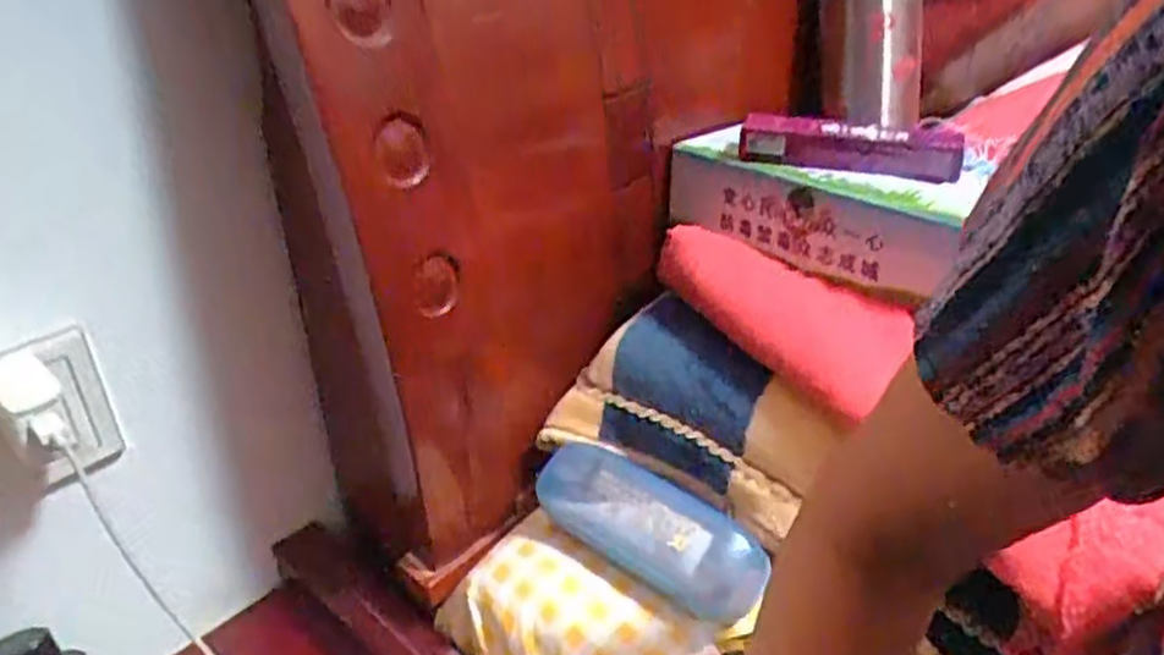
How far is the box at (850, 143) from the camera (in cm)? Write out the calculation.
Opposite edges: (739, 139), (964, 157)
Physical size ≈ 15.1 cm
Apparent size = √((964 − 739)² + (157 − 139)²) = 226 px
Focal length ≈ 860 px
Depth = focal length × physical size ÷ apparent size = 860 × 15.1 ÷ 226 = 57.5 cm
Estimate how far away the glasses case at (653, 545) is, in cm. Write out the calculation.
Opposite edges: (548, 458), (761, 600)
Physical size ≈ 16.6 cm
Apparent size = √((761 − 548)² + (600 − 458)²) = 256 px
Depth = focal length × physical size ÷ apparent size = 860 × 16.6 ÷ 256 = 55.8 cm
